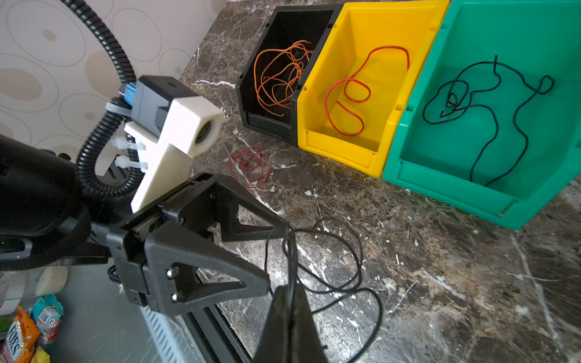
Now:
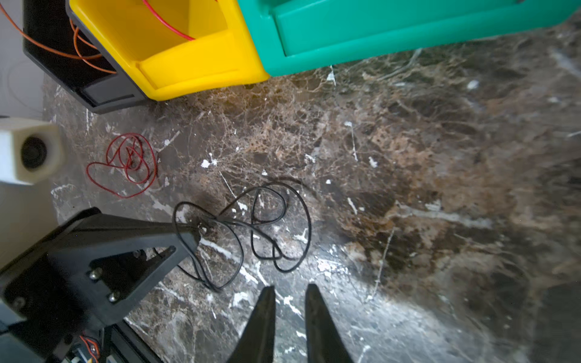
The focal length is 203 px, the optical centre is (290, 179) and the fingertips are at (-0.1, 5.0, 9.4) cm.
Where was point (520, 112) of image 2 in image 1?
[492, 254]
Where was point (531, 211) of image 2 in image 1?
[484, 299]
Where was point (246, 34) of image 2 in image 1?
[383, 161]
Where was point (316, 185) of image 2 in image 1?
[379, 239]
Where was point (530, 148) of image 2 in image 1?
[491, 271]
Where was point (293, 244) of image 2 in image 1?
[353, 265]
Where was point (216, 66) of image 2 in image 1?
[354, 159]
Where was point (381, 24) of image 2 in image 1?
[446, 193]
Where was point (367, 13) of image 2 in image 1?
[441, 186]
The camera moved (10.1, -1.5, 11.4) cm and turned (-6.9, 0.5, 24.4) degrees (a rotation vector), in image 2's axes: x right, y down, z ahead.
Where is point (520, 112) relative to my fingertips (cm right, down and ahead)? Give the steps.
In image 1: (492, 254)
Lens distortion: small, but non-square pixels can throw off triangulation
Estimated depth: about 9.2 cm
Right of the camera: about 10.4 cm
Down from the camera: about -2.8 cm
From the fingertips = (right, down, depth) - fingertips = (10.4, -2.8, 9.2) - (-0.1, 5.0, 9.4) = (10.5, -7.8, -0.2) cm
Is that point where the fingertips would close? no
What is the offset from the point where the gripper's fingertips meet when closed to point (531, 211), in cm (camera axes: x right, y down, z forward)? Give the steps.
In image 1: (484, 299)
Lens distortion: small, but non-square pixels can throw off triangulation
Estimated depth: about 9.1 cm
Right of the camera = (x - centre x) * depth / focal length = (531 - 290) * 9.1 / 203 = 10.8 cm
Down from the camera = (y - centre y) * depth / focal length = (211 - 179) * 9.1 / 203 = 1.4 cm
From the fingertips = (right, down, depth) - fingertips = (10.8, 1.4, 9.1) - (-0.1, 5.0, 9.4) = (10.9, -3.6, -0.3) cm
Is that point where the fingertips would close? no
